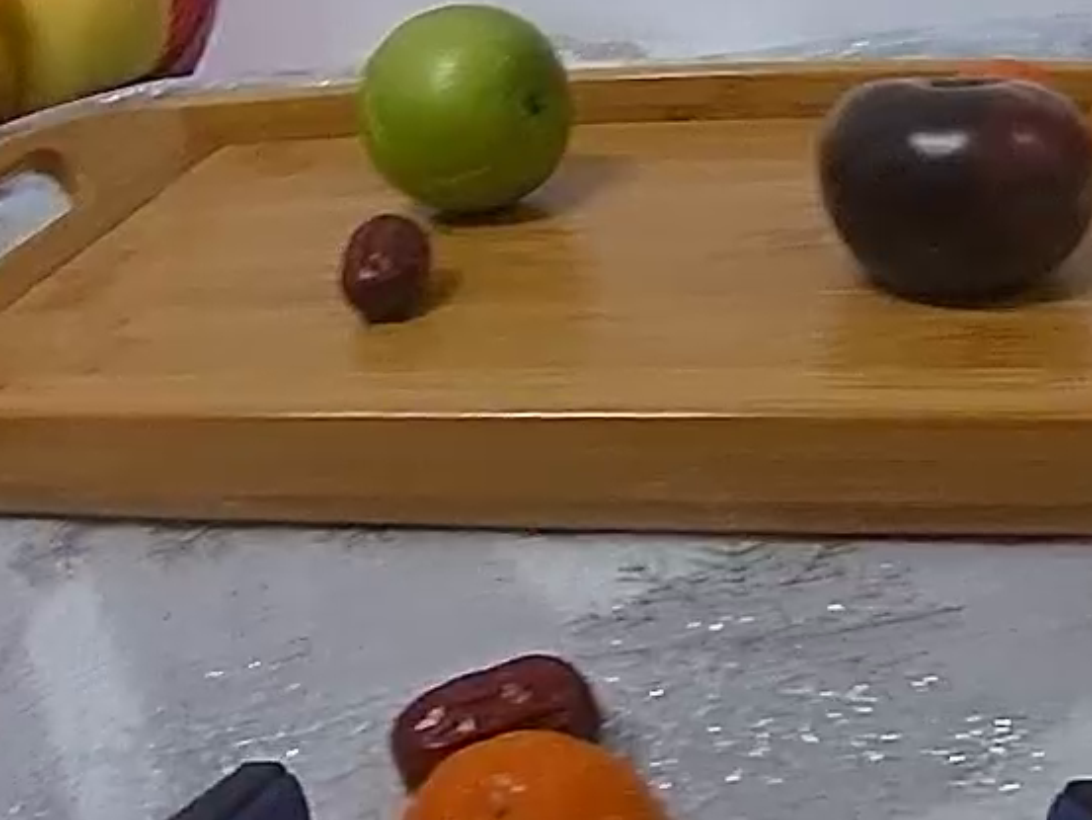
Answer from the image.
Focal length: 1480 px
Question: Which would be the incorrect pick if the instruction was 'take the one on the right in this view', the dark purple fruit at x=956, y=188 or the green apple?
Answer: The green apple.

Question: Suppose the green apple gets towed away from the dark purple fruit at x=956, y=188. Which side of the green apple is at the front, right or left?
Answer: Left.

